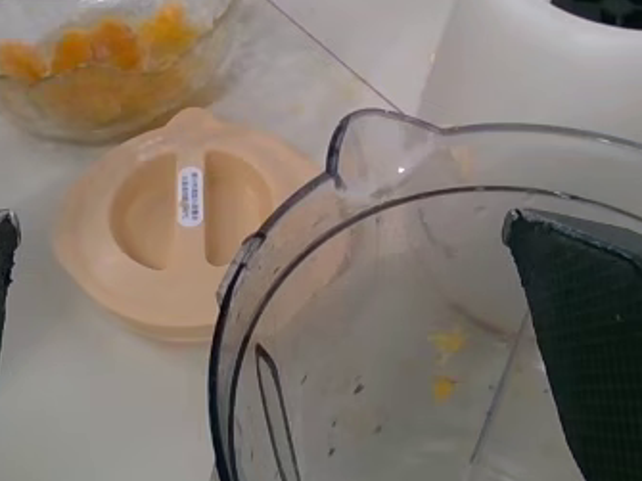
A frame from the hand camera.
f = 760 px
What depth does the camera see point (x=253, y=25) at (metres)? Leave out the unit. 0.49
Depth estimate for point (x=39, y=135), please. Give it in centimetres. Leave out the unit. 41
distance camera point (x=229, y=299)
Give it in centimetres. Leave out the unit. 14
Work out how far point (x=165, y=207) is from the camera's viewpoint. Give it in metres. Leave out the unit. 0.37
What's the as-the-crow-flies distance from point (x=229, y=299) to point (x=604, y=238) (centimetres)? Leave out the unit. 7
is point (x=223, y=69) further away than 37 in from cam no
